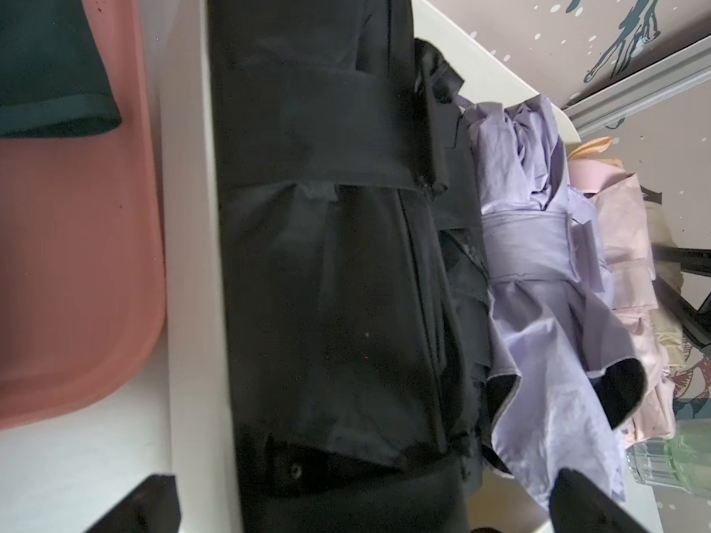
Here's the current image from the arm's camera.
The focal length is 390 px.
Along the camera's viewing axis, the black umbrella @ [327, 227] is 0.104 m out.
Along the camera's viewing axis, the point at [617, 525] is 0.073 m out.
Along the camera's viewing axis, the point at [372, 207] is 0.107 m out.
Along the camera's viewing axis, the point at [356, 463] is 0.097 m out.
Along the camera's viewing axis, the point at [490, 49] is 0.482 m out.
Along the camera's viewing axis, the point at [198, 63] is 0.115 m out.
